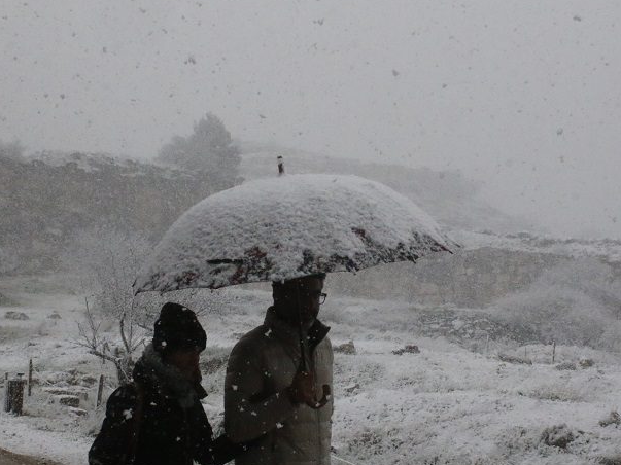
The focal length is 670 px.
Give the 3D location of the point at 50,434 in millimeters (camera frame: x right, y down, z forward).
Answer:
(-4210, 3281, 10559)

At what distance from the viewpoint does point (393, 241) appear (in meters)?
2.80

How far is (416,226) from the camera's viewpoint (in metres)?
3.04

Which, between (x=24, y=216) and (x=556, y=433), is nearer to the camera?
(x=556, y=433)

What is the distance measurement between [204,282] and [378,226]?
0.77 metres

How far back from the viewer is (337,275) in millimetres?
51073

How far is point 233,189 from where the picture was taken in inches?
123

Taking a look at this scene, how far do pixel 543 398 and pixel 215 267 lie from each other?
8429mm

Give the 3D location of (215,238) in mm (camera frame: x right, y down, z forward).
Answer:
(-393, 24, 2771)

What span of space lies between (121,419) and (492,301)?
52096 mm

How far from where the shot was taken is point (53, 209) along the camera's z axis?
5567 centimetres

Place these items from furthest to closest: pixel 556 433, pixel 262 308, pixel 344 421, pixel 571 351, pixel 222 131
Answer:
pixel 222 131, pixel 262 308, pixel 571 351, pixel 344 421, pixel 556 433

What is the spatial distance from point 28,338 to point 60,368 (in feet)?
24.6

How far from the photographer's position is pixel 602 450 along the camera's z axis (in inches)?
277

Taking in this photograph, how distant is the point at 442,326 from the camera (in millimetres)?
35098

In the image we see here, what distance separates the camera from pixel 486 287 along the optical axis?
177ft

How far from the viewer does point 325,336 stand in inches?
122

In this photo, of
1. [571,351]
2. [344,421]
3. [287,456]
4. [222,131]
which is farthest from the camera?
[222,131]

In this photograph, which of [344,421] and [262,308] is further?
[262,308]

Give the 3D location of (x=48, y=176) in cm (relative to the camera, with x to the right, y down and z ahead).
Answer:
(-2258, -483, 5736)

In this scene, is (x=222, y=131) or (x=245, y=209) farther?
(x=222, y=131)

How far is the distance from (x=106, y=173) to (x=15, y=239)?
11.1m

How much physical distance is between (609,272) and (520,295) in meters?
7.41
